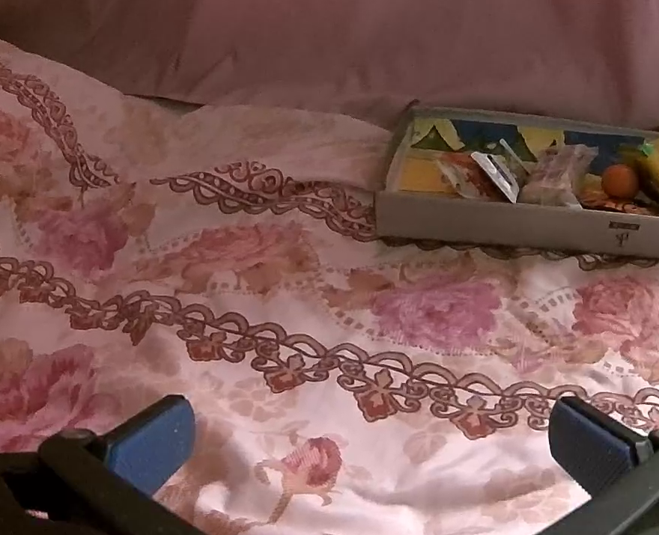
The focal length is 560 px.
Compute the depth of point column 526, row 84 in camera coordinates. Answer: 64.6 cm
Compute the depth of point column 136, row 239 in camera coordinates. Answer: 43.0 cm
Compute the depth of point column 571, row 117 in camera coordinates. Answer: 63.2 cm
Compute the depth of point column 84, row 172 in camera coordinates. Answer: 49.0 cm
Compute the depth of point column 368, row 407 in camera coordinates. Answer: 26.8 cm
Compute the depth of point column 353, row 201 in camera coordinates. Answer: 46.8 cm
